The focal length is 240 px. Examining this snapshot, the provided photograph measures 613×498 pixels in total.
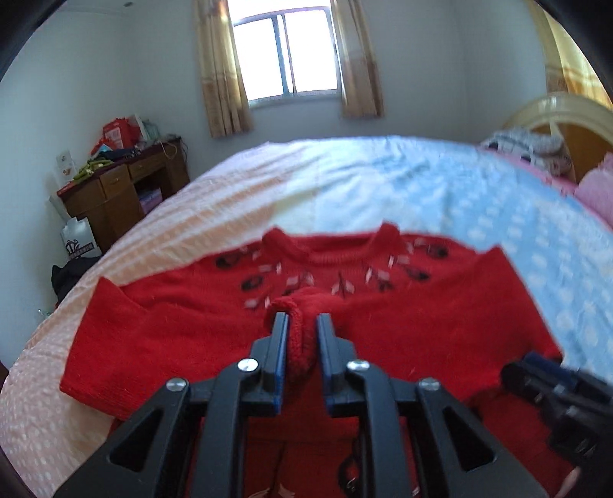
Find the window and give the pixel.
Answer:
(286, 54)

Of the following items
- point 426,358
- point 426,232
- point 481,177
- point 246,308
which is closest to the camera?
point 426,358

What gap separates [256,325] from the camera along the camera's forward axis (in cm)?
19.3

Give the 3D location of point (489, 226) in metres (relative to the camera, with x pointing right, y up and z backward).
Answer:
(0.306, 0.055, -0.283)

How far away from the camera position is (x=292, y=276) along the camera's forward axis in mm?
247

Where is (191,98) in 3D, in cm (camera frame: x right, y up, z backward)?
(-98.9, 148.6, -160.8)

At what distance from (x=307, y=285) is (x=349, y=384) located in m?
0.16

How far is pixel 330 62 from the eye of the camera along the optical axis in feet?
4.79

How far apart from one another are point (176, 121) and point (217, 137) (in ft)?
1.70

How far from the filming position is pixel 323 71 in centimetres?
152.6

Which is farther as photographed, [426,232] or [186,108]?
[186,108]

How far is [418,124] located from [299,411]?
2.20 m

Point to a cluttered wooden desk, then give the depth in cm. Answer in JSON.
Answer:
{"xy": [119, 188], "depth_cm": 115.9}

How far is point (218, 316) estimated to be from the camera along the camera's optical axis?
0.20 meters

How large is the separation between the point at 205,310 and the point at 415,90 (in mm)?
2195

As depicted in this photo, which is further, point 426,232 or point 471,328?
point 426,232

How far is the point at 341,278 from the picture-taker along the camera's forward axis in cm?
23.3

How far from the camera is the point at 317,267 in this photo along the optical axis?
25.4 cm

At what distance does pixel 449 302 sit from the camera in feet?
0.59
